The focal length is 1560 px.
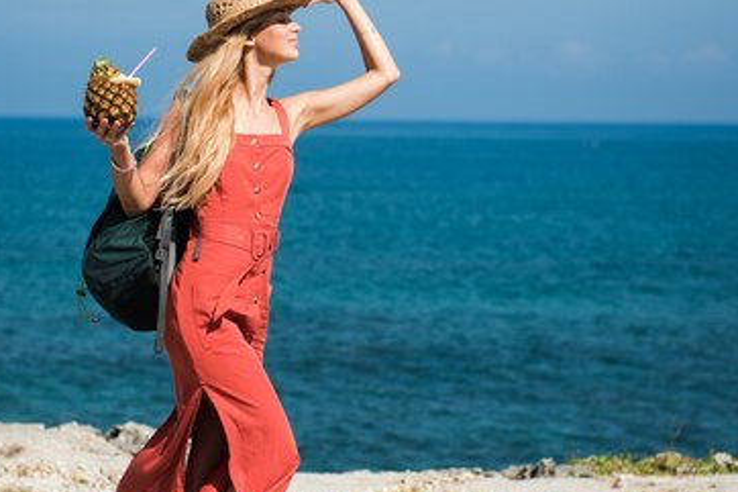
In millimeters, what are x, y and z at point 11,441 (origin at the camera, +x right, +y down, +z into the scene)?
(-2835, 1550, 12222)

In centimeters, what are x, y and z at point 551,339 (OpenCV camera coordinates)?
(388, 200, 3322)

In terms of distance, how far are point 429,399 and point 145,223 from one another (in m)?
19.7

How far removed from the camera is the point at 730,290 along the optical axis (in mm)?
45442

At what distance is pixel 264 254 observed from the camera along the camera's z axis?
5.98 meters

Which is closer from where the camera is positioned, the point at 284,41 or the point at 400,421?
the point at 284,41

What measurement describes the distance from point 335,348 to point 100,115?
83.4ft

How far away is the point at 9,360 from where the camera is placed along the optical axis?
29.3m

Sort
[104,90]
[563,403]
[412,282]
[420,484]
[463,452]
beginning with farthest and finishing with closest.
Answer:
[412,282] > [563,403] > [463,452] > [420,484] > [104,90]

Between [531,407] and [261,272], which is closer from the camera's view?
[261,272]

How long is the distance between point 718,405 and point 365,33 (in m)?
20.7

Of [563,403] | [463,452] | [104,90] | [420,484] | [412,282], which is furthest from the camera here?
[412,282]

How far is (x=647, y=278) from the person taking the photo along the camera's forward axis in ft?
160

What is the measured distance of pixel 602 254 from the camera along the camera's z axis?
190 ft

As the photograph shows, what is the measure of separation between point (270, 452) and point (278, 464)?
6 cm

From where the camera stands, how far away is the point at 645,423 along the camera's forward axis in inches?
958

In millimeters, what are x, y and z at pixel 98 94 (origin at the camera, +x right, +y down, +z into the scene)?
(-942, -526, 5425)

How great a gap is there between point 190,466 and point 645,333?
2975cm

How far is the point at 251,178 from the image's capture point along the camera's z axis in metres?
5.94

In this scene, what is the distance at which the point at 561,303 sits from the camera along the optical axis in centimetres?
4110

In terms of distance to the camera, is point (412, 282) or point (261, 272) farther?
point (412, 282)

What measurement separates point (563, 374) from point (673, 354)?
4231 mm

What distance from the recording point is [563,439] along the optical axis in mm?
22839
